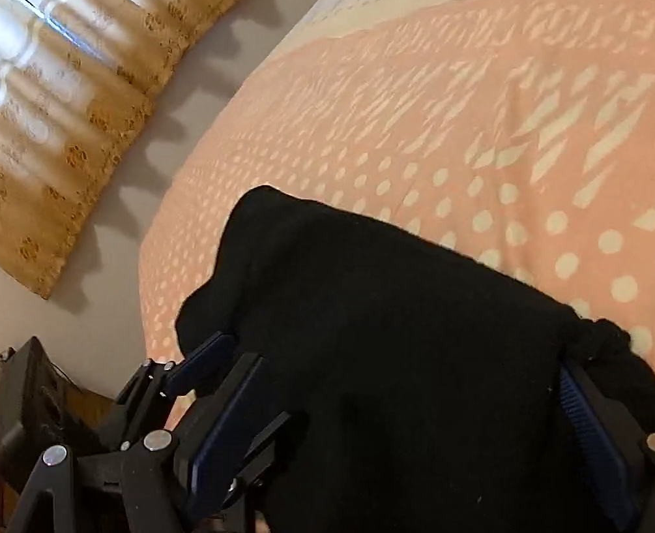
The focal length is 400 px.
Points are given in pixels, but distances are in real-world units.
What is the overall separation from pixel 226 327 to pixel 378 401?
0.125 meters

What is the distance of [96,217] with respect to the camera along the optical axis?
1266 millimetres

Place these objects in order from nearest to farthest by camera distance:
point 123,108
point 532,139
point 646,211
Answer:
point 646,211 < point 532,139 < point 123,108

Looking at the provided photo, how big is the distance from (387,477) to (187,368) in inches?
5.21

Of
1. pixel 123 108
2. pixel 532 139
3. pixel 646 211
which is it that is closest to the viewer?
pixel 646 211

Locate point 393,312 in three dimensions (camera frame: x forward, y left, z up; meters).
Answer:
(0.144, -0.024, -0.017)

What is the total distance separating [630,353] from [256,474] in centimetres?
15.9

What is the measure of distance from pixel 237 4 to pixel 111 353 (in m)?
1.429

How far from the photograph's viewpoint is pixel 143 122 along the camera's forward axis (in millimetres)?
1209

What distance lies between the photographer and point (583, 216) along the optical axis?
111 millimetres

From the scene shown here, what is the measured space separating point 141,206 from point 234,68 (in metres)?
0.609

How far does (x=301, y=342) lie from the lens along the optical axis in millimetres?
177

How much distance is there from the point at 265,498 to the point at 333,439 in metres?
0.054

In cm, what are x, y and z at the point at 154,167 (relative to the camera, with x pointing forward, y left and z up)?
(133.0, 64.3, 34.2)

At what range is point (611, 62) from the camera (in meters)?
0.124

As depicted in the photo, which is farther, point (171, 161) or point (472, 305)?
point (171, 161)

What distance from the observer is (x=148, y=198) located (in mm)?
1352

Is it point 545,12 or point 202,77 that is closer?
point 545,12

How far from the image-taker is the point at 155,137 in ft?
4.233

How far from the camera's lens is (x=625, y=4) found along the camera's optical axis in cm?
12.7

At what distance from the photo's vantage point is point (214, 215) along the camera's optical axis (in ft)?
1.165

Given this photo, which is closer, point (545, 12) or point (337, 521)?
point (337, 521)

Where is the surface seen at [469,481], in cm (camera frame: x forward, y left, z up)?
(10.0, -3.9, -6.4)
